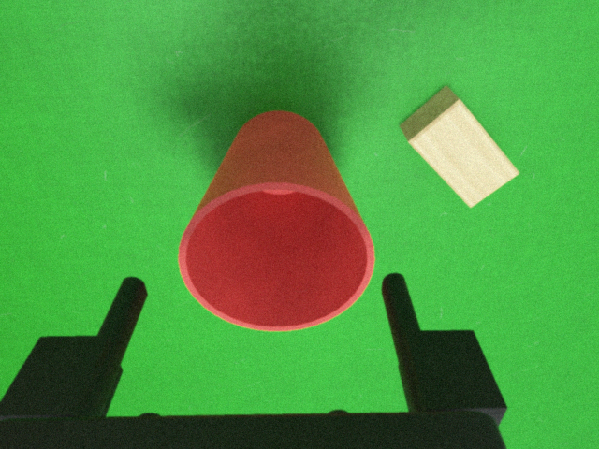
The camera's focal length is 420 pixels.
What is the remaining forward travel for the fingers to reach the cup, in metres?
0.104 metres
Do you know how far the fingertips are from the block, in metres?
0.156 metres
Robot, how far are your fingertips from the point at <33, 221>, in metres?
0.228 metres
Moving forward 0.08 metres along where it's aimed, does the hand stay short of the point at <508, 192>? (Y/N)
Y
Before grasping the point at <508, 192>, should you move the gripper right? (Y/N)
Y
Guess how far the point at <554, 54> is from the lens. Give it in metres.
0.228 metres
